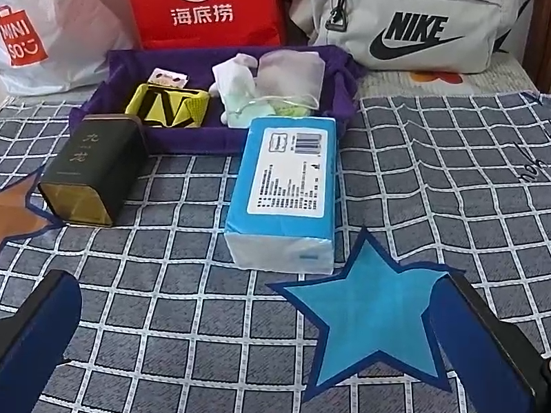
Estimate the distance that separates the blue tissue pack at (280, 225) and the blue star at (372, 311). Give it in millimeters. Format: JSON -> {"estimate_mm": 105}
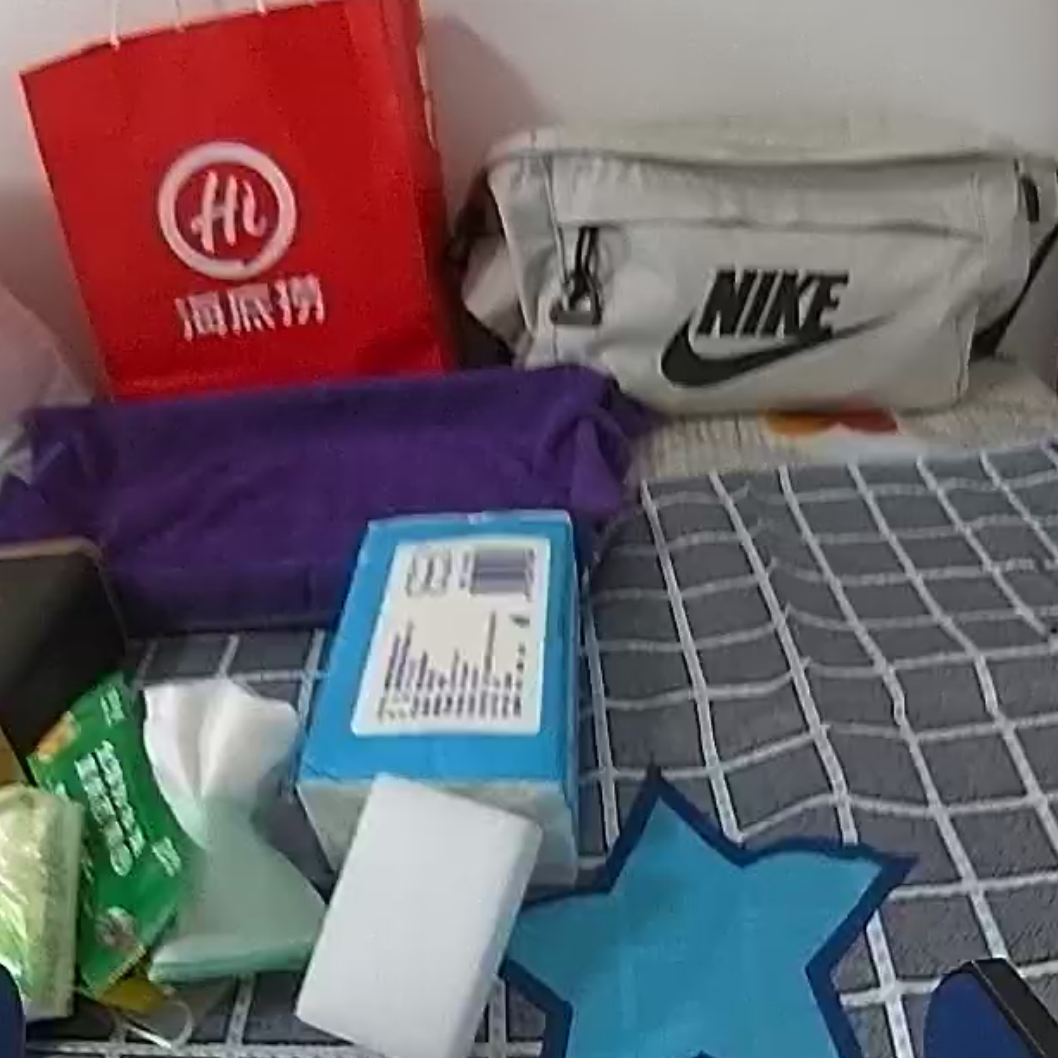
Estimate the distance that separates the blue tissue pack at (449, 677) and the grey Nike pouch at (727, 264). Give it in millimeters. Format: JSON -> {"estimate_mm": 348}
